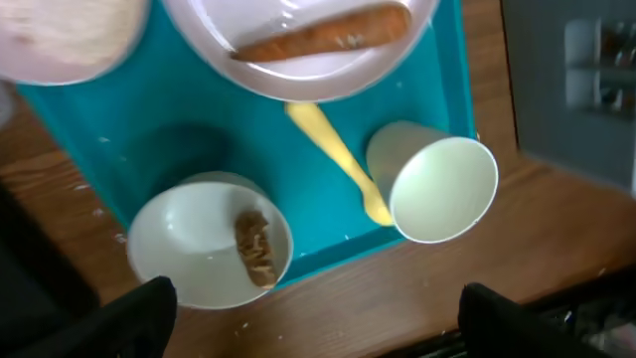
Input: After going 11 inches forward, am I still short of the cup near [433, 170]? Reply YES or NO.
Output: NO.
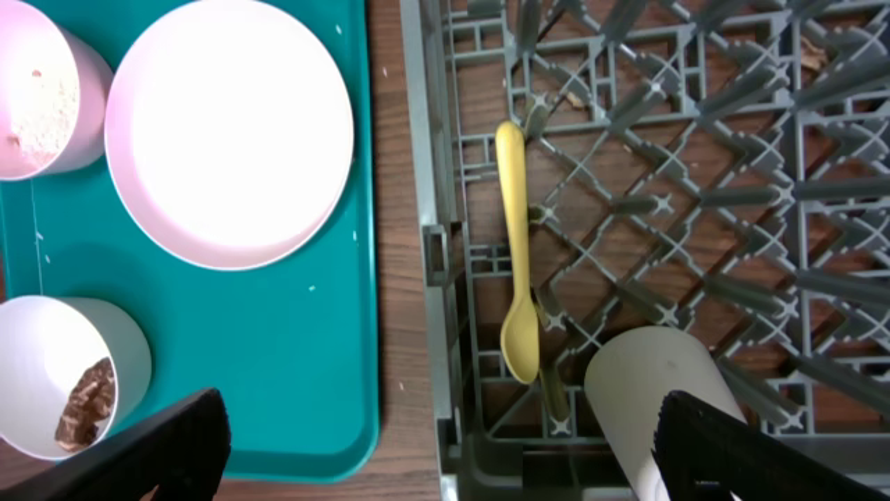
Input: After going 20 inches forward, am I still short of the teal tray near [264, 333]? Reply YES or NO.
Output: NO.
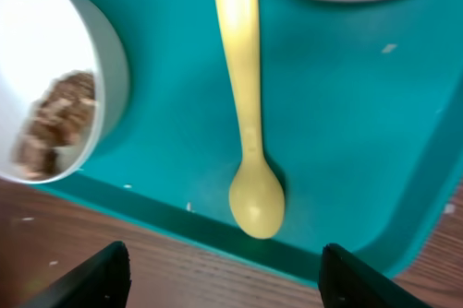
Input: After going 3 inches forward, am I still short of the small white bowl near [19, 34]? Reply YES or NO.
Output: YES.
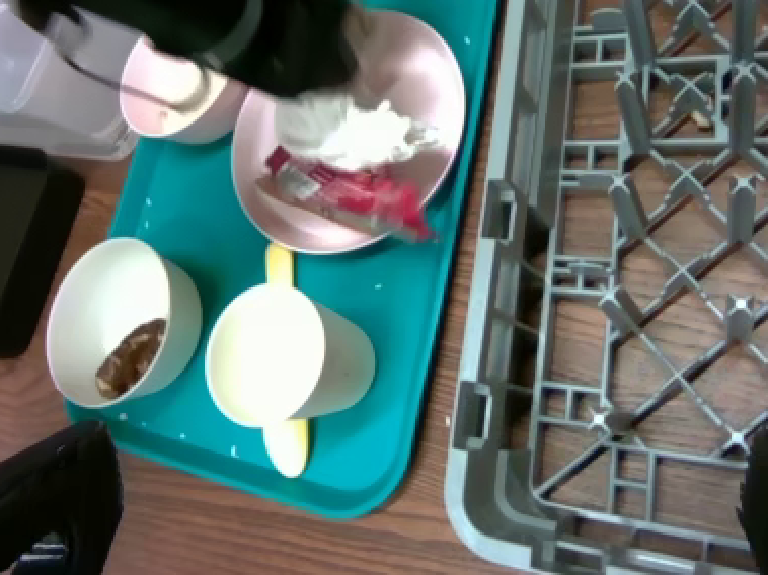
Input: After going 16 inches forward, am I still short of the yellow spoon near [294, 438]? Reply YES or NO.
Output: NO.
